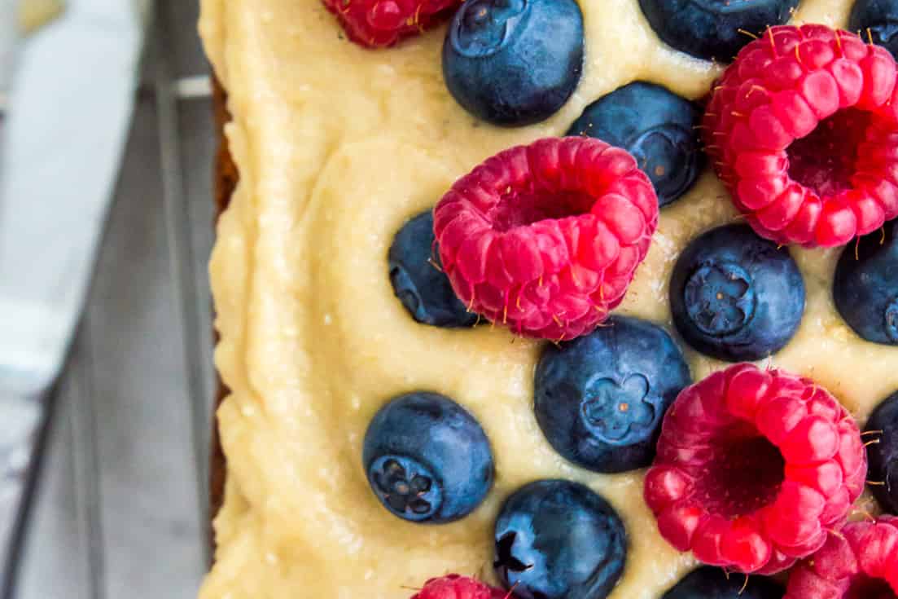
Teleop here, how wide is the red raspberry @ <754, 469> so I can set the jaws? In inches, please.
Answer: 0.8 inches
